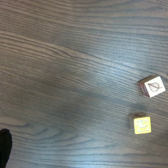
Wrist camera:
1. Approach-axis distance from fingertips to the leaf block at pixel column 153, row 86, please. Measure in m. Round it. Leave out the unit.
0.17
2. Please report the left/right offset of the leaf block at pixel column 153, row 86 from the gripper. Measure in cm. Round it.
right by 12
